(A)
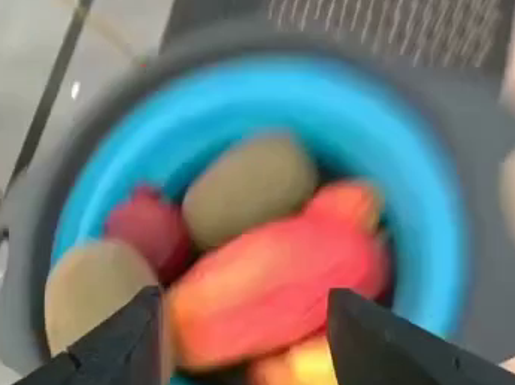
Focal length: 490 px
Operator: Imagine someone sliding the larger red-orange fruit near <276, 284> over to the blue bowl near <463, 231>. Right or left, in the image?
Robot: right
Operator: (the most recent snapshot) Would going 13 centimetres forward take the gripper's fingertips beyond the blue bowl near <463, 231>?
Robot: yes
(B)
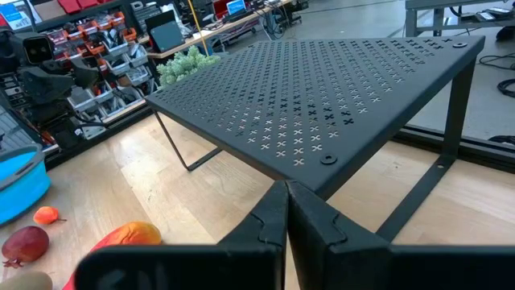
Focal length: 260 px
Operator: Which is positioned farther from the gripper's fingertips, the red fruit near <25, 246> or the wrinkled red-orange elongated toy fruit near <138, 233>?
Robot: the red fruit
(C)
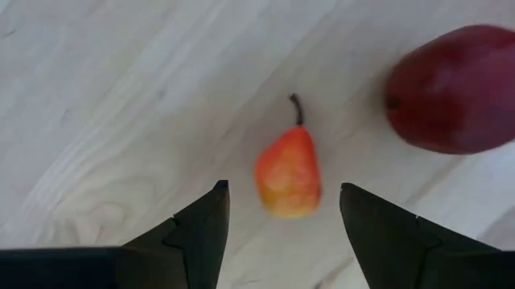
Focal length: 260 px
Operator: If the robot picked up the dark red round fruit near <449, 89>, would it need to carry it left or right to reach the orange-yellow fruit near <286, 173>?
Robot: left
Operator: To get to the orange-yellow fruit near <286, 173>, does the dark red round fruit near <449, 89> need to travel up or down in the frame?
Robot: down
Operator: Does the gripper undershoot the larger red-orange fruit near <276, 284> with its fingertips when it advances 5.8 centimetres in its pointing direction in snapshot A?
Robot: yes
